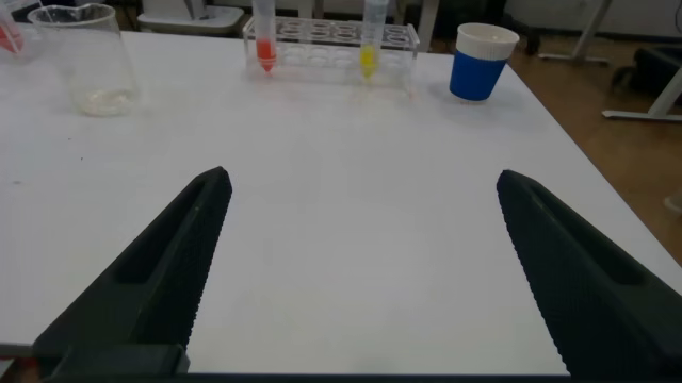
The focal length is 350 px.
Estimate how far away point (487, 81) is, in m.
0.462
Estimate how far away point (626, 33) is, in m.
3.289
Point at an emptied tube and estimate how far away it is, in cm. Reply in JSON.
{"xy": [261, 16], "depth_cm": 45.7}
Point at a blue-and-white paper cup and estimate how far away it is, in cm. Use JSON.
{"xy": [486, 42], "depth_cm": 42.5}
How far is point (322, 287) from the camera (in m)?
0.260
